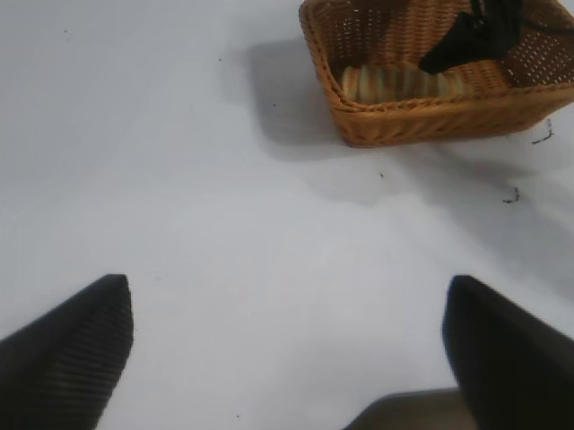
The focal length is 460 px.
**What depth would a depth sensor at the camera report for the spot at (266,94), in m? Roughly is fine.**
0.48 meters.

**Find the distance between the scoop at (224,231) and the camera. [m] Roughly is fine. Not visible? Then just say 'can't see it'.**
can't see it

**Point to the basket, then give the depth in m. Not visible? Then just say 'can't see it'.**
(421,121), 0.39 meters

